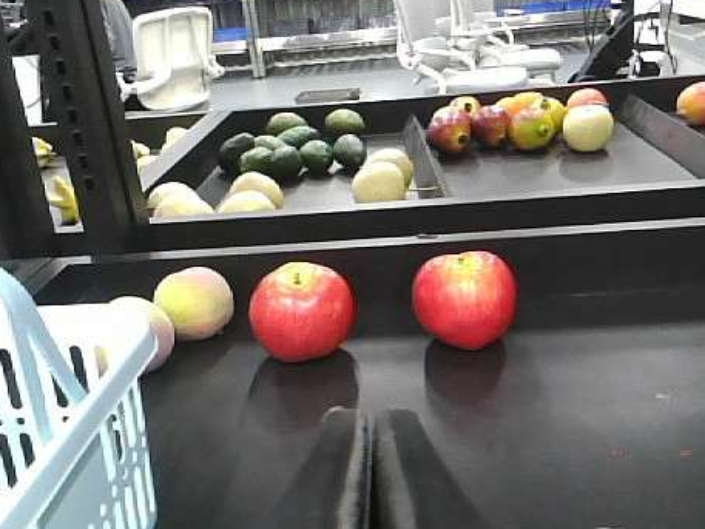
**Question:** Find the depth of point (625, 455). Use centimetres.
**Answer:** 55.4 cm

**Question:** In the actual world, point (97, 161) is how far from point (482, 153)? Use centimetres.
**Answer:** 76.6 cm

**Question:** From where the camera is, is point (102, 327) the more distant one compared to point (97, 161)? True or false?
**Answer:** false

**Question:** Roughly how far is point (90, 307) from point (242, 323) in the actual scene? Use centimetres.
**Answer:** 32.7 cm

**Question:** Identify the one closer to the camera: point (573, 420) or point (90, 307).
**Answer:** point (90, 307)

